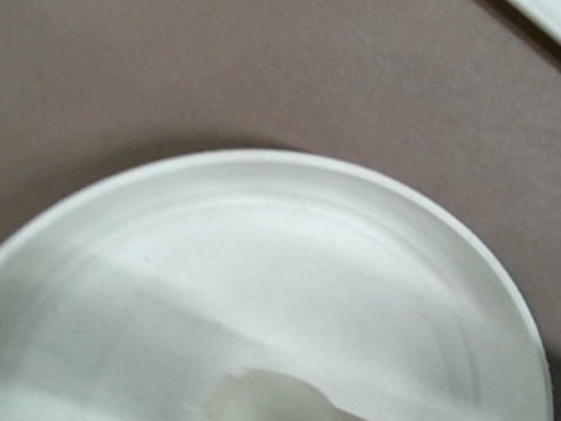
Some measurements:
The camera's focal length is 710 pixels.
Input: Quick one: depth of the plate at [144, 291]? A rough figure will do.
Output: ~213 mm
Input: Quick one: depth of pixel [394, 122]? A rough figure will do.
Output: ~220 mm
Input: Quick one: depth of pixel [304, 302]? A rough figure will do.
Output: ~222 mm
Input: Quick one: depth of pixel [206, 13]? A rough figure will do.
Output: ~207 mm
